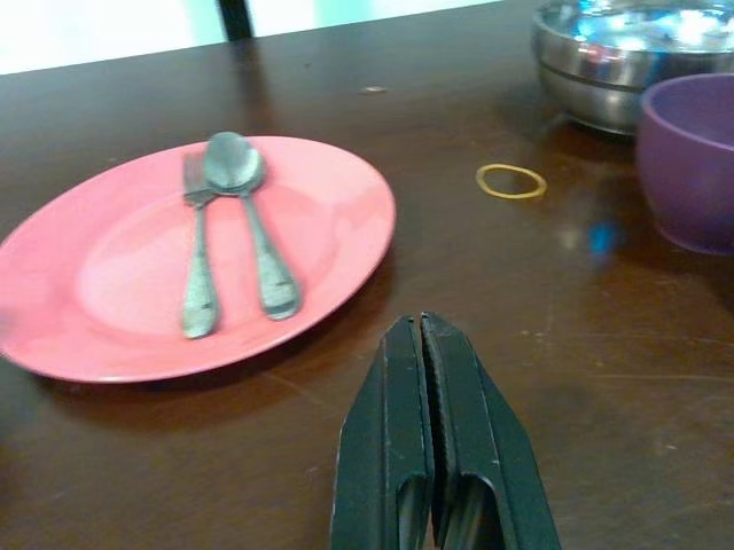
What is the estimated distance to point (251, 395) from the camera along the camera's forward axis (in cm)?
19.5

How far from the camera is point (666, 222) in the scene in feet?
0.81

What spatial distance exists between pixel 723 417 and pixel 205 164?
1.010 ft

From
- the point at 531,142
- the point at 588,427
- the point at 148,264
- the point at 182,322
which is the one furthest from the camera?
the point at 531,142

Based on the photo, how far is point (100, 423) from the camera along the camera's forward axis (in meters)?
0.19

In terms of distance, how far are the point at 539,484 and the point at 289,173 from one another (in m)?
0.28

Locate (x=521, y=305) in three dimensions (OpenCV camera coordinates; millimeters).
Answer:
(75, 18, 225)

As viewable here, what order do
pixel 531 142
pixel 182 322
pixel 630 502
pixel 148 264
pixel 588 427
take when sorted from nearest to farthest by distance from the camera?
pixel 630 502 < pixel 588 427 < pixel 182 322 < pixel 148 264 < pixel 531 142

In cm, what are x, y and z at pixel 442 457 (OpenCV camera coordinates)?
(1.1, 2.8, 6.8)

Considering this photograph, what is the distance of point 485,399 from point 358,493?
2.7 cm

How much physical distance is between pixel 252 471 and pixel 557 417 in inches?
4.71

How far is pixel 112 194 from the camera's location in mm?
295

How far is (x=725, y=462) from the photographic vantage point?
0.529 ft

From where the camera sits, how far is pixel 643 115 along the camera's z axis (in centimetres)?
23.1

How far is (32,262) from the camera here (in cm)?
24.4

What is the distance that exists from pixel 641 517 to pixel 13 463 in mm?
234

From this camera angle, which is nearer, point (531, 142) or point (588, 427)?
point (588, 427)

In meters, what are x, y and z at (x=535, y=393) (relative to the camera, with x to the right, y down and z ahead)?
(0.069, 0.052, 0.188)

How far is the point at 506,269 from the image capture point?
24.5 centimetres

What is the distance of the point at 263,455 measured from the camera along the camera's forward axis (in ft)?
0.57

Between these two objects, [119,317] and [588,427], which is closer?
[588,427]

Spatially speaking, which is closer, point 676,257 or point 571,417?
point 571,417

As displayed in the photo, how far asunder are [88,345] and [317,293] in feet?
0.35
